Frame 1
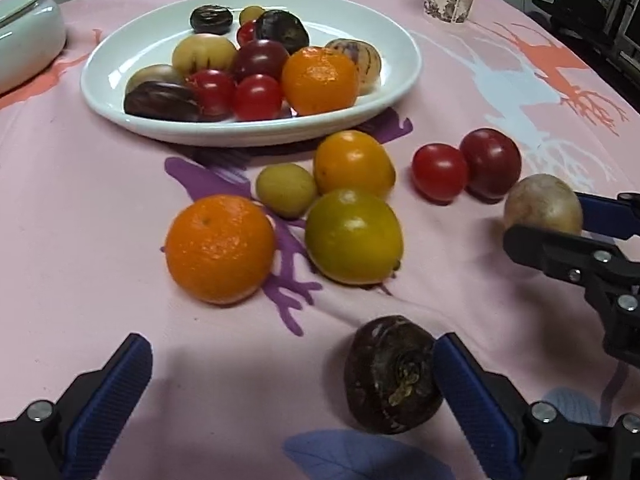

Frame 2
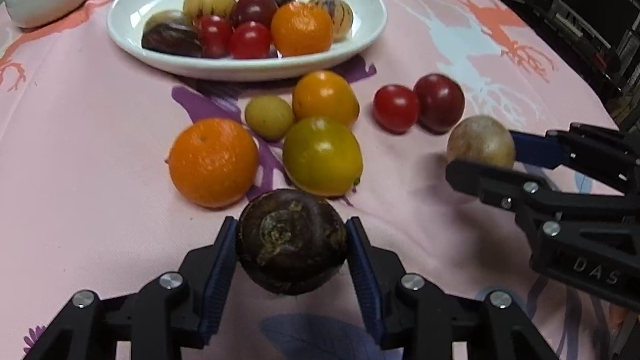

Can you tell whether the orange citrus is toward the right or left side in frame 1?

Left

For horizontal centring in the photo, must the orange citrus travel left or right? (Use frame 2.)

Right

